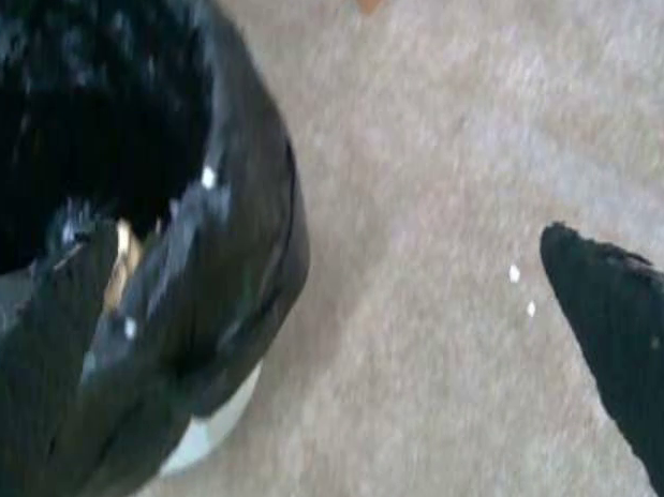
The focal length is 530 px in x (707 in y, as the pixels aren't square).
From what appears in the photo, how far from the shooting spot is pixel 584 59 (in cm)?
60.4

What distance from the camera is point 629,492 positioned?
1.467 ft

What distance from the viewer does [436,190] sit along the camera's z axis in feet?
1.83

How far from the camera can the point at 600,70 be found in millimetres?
596

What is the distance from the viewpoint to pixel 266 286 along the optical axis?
0.33m

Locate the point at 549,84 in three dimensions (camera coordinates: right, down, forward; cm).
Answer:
(23.8, -13.6, 59.6)

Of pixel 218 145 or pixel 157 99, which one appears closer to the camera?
pixel 218 145

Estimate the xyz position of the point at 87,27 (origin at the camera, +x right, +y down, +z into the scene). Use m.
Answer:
(-0.176, -0.119, 0.362)

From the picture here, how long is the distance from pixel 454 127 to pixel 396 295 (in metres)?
0.16

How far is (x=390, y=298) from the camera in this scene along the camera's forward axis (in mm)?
520

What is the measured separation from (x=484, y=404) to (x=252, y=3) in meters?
0.47

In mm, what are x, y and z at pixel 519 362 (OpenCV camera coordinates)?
(169, 78, 490)

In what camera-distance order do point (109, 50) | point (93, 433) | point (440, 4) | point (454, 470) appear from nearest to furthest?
point (93, 433), point (109, 50), point (454, 470), point (440, 4)

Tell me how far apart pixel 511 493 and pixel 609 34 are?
40.6cm

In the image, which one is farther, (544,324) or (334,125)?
(334,125)

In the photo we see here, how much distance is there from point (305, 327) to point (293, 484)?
0.11 meters

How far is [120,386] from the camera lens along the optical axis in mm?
249

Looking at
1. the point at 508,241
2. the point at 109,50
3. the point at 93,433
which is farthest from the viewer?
the point at 508,241

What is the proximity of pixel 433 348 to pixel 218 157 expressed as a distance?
296mm

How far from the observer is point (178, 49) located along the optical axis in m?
0.34

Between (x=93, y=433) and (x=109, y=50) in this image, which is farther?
(x=109, y=50)

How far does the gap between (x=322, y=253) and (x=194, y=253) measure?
290 mm

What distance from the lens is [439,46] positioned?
627 millimetres
